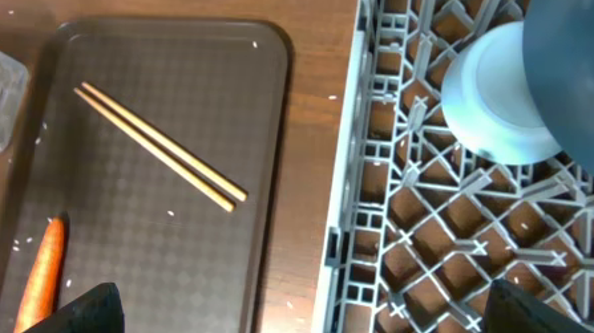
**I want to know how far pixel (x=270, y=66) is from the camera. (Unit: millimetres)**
462

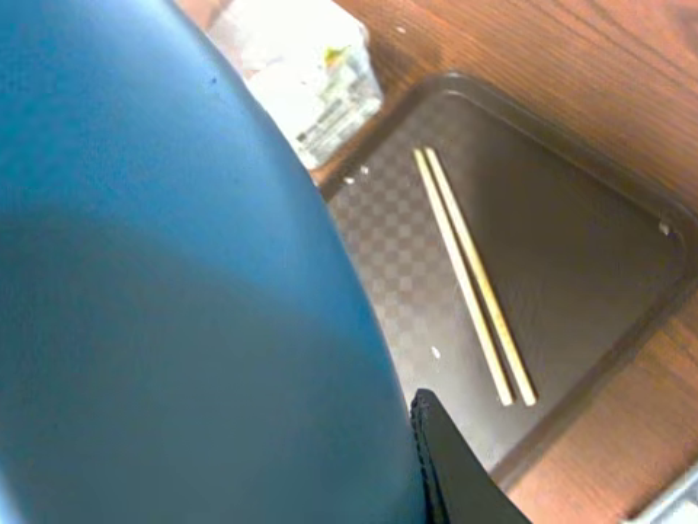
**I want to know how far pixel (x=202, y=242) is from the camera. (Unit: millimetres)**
68

